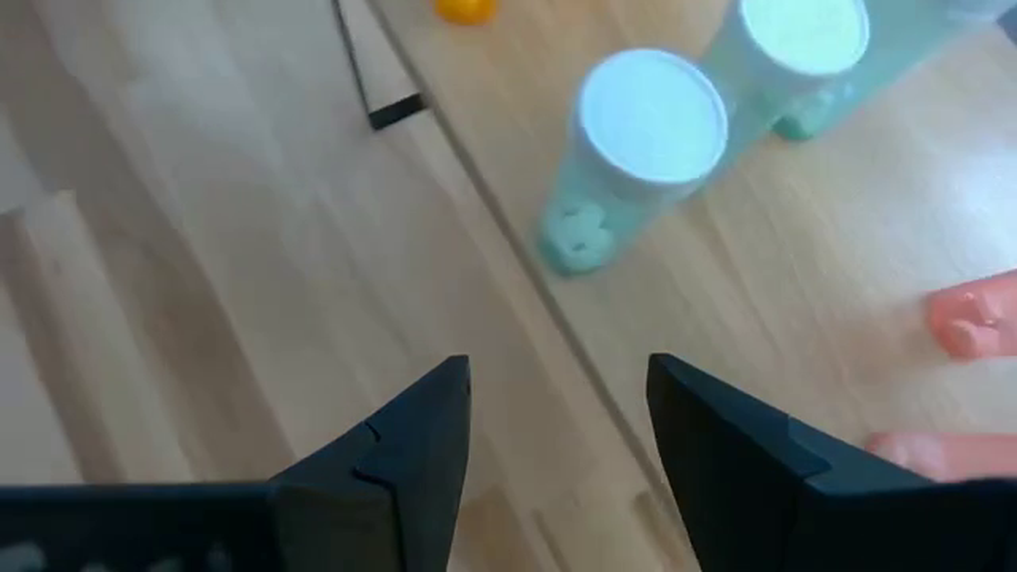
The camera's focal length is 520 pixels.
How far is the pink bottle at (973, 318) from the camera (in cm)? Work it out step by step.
True size ≈ 2.3 cm
Opposite edges: (970, 283), (978, 358)
Size in the image = √((978 − 970)² + (358 − 283)²) = 75 px
Depth = focal length × true size / size in the image = 520 × 2.3 / 75 = 15.9 cm
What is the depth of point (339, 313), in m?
0.276
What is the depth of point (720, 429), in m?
0.076
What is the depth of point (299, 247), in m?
0.282
